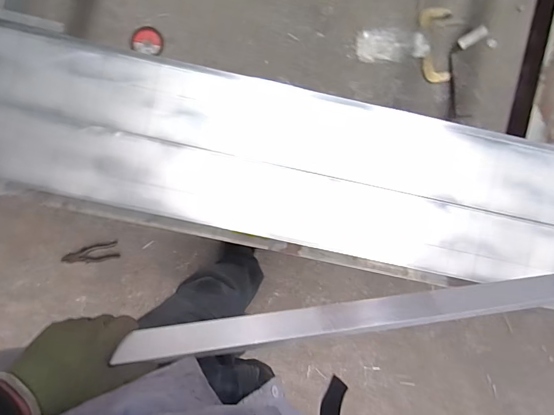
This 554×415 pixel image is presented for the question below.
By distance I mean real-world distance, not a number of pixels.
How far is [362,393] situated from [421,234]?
774 mm

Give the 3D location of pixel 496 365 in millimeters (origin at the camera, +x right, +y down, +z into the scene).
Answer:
(783, 570, 1386)

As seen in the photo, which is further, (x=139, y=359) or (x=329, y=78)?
(x=329, y=78)

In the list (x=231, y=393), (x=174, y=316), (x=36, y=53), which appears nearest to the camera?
(x=231, y=393)

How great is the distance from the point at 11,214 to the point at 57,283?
0.880 ft

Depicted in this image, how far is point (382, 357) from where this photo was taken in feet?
4.36

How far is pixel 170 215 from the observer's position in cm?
77.7

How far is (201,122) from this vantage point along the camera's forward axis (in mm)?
778

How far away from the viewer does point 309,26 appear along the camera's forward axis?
1276mm

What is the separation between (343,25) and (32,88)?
3.234ft

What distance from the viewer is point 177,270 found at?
1.25 metres

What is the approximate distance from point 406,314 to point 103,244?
1025 millimetres

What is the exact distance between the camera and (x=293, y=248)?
2.661 feet

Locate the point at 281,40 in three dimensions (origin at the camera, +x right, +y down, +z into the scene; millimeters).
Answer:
(10, -560, 1269)

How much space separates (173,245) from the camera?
1.25 meters

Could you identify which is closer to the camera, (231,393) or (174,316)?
(231,393)

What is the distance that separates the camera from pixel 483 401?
135.0 cm

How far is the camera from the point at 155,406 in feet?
1.25

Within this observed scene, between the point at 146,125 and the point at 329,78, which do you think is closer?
the point at 146,125

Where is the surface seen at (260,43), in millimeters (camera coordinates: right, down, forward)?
(-60, -550, 1265)

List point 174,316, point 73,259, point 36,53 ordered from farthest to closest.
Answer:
point 73,259 > point 36,53 > point 174,316

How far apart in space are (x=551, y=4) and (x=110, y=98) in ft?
3.21

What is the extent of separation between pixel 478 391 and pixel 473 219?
894 millimetres
